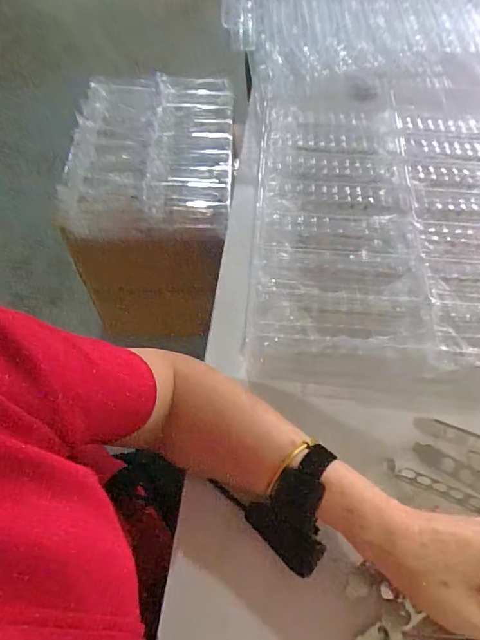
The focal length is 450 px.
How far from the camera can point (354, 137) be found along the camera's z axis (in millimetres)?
634

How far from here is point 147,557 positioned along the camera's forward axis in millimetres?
427

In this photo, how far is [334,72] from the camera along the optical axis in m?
0.730

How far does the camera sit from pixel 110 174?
91.4 cm

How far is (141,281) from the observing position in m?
1.065

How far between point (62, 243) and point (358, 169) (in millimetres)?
712

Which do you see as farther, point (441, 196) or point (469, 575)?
point (441, 196)

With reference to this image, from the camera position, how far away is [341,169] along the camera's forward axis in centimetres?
57.5

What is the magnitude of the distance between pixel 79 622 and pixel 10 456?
108mm

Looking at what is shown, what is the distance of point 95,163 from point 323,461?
80.3 cm

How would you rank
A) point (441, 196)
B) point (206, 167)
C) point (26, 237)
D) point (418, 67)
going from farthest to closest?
1. point (26, 237)
2. point (206, 167)
3. point (418, 67)
4. point (441, 196)

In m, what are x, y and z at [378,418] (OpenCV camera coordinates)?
(0.149, 0.106, 0.480)

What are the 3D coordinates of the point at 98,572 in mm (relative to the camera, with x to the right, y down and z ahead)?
(-90, 160, 283)

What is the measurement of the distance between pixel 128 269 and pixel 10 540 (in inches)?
33.17

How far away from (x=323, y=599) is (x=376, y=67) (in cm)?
79.6

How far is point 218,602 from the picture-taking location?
39.3cm

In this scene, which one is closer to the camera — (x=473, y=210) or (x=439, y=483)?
(x=439, y=483)

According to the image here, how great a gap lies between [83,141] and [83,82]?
0.172 meters

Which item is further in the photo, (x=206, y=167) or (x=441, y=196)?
(x=206, y=167)

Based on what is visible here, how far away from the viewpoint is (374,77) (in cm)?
79.9

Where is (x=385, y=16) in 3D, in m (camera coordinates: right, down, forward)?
(0.277, -0.578, 0.850)

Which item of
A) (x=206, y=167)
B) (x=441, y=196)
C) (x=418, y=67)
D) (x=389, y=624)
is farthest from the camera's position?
(x=206, y=167)

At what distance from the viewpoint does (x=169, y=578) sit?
402 millimetres
